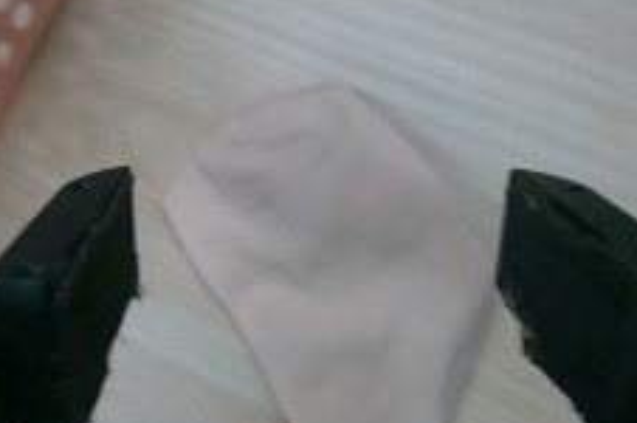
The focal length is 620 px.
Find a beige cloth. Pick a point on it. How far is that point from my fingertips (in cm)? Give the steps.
Where the fingertips would meet: pixel (312, 207), depth: about 11.2 cm
Beige cloth: pixel (342, 258), depth: about 20.9 cm
Ahead = object depth - fingertip depth = 20.9 - 11.2 = 9.7 cm
Right of the fingertips: about 1.8 cm
Down from the fingertips: about 2.3 cm
Total distance = sqrt(ahead^2 + right^2 + down^2) = sqrt(9.7^2 + 1.8^2 + 2.3^2) = 10.1 cm
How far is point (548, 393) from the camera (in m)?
0.198
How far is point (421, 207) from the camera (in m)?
0.210
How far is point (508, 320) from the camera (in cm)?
20.2
